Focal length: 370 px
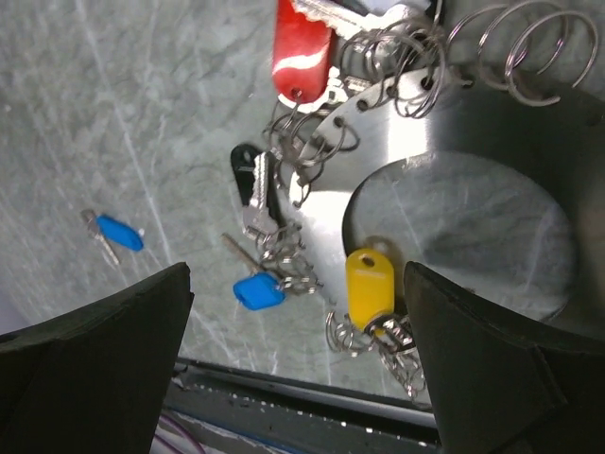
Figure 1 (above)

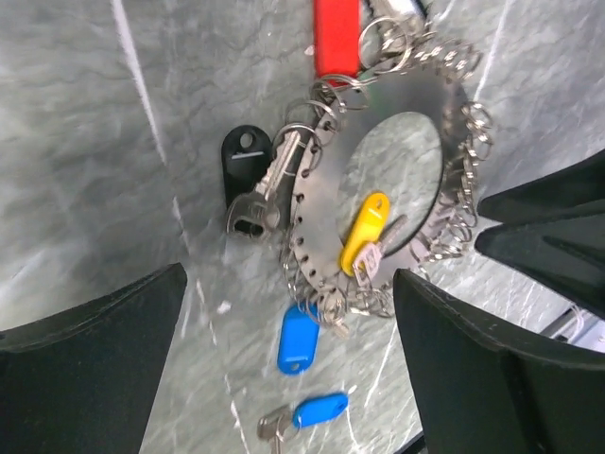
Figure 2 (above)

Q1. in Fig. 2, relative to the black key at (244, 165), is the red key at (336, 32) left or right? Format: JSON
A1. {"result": "right"}

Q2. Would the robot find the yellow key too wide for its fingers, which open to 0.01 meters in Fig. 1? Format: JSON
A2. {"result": true}

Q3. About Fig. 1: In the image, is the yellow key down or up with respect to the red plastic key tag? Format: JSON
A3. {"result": "down"}

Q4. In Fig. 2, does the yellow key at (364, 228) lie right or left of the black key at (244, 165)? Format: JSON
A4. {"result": "right"}

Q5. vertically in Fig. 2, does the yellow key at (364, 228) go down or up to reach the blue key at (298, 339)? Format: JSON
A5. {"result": "down"}

